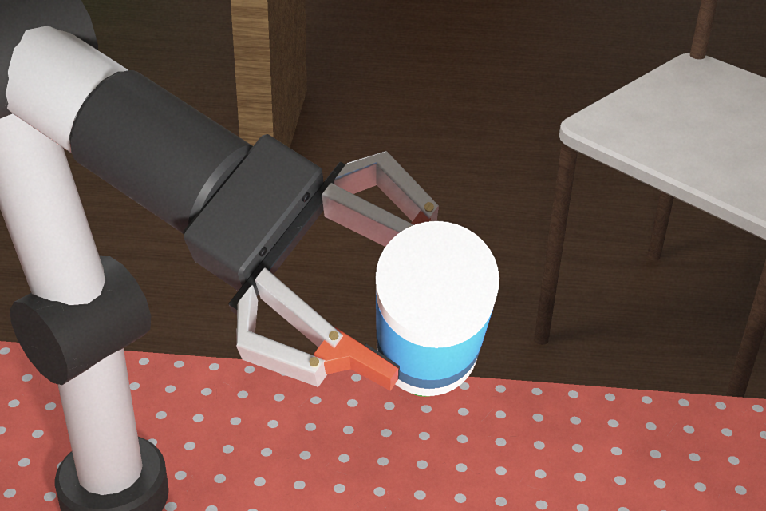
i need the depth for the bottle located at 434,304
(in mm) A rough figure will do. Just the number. 434
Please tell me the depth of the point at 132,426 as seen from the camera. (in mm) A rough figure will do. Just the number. 832
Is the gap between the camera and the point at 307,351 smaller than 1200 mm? no
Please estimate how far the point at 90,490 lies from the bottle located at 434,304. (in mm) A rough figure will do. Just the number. 510
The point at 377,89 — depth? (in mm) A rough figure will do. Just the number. 2805
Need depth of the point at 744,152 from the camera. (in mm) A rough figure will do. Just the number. 1698
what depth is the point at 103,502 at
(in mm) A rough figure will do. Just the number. 839
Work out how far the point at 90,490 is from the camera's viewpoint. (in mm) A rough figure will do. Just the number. 845
